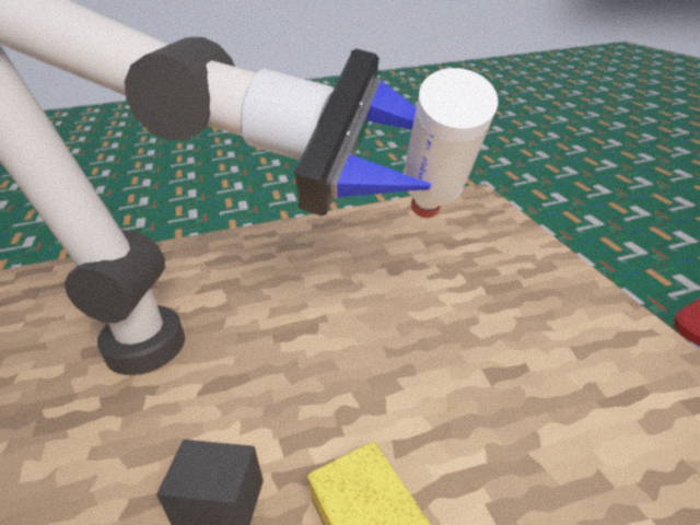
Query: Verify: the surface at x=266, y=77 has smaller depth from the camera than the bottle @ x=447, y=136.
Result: No
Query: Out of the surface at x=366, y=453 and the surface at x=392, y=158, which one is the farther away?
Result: The surface at x=392, y=158
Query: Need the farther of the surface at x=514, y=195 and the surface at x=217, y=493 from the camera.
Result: The surface at x=514, y=195
